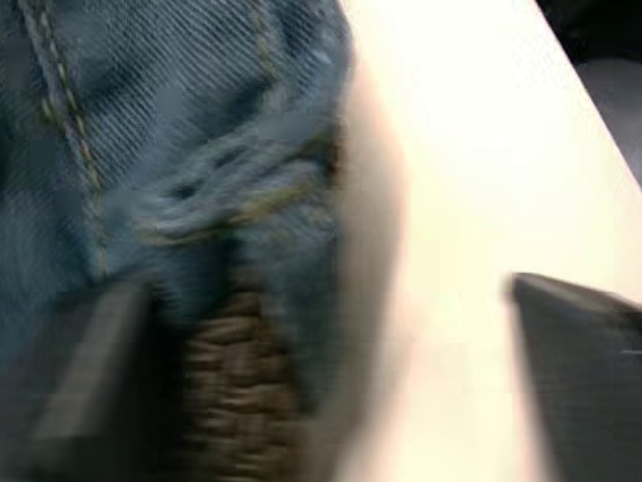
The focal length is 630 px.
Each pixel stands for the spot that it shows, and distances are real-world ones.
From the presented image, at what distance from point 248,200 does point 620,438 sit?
0.054 metres

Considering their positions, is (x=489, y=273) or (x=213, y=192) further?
(x=489, y=273)

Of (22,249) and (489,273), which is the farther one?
(489,273)

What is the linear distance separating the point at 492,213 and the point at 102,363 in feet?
0.257

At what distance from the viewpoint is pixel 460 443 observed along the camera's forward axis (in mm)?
99

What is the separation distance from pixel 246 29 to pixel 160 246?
0.116 ft

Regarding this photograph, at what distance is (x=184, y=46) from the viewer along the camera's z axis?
3.77 inches

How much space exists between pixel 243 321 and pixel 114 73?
4.6 centimetres

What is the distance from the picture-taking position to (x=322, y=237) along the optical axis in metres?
0.086

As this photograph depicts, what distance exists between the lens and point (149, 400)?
7.2 cm

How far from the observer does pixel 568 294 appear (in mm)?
86

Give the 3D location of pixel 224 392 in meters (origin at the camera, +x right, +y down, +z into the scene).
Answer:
(-0.012, 0.019, 0.077)

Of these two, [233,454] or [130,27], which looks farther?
[130,27]

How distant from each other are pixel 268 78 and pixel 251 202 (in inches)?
0.79

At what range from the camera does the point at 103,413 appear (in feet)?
0.197

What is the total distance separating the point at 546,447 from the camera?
0.320 feet

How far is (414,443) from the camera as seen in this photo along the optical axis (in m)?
0.100

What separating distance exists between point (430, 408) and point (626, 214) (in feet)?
0.168

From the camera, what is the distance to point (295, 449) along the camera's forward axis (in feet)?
0.271

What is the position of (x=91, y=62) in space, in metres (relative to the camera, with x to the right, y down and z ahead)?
(-0.036, -0.028, 0.098)

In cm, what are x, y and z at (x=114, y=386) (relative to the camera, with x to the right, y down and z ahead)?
(-2.1, 1.5, 6.3)
